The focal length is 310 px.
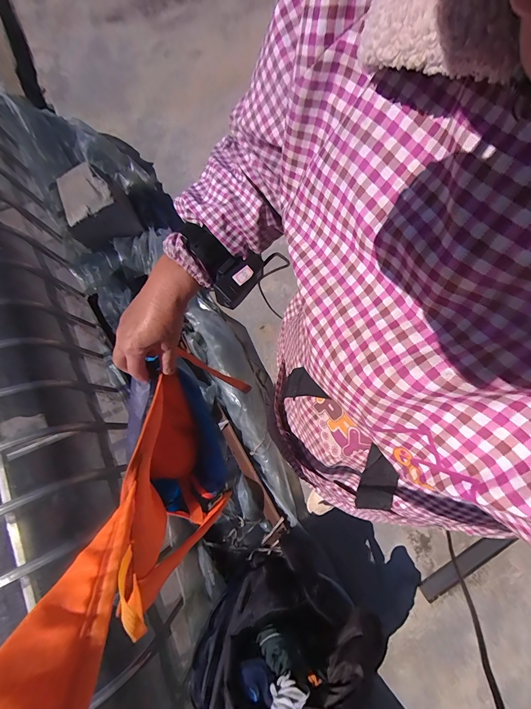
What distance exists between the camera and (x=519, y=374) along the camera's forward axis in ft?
0.367

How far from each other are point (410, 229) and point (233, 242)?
0.818 feet

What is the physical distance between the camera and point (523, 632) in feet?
3.465

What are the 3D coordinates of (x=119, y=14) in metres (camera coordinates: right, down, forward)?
(-0.848, -1.962, 1.788)

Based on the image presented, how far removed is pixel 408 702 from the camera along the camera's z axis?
100.8 centimetres

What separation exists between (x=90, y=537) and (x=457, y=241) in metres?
0.989

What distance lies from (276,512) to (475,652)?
0.836m

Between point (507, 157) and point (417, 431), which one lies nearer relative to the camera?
point (507, 157)

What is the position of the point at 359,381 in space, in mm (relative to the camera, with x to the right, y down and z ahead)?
(52, 15, 170)

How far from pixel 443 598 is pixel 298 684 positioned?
643 millimetres

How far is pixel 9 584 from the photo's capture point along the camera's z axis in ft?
2.238

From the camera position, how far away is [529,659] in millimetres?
1048

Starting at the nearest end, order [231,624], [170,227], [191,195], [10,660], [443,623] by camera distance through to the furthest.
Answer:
[10,660]
[191,195]
[231,624]
[443,623]
[170,227]

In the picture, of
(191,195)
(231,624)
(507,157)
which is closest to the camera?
(507,157)

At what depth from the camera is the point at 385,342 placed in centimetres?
16.2

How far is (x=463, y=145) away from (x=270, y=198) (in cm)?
24.9

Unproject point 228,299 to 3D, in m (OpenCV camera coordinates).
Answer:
(-0.043, -0.065, 0.363)

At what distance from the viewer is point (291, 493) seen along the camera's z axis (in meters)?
1.199

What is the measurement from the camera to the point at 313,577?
0.905m

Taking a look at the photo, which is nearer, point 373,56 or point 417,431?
point 373,56

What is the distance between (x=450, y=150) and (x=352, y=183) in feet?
0.163

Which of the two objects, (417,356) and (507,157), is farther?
(417,356)

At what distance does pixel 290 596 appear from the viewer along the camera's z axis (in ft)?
2.773
